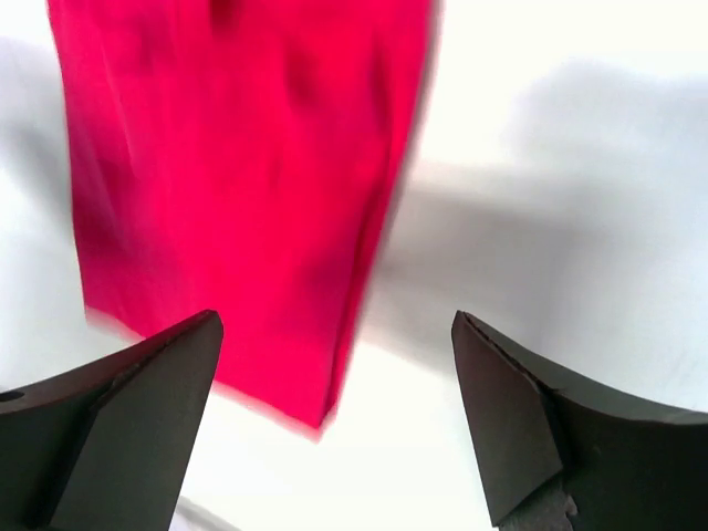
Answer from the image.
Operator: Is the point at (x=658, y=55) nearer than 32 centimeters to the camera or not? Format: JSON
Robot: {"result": true}
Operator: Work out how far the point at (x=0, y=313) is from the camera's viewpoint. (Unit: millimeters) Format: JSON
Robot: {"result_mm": 434}
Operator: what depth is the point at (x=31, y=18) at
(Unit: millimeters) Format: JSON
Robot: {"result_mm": 245}
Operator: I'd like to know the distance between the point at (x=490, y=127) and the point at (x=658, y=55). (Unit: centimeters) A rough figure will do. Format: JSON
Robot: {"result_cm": 6}
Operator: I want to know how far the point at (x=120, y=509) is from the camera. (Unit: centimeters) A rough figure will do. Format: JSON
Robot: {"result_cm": 9}
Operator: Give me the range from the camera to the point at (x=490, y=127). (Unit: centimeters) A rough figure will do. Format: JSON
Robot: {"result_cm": 17}
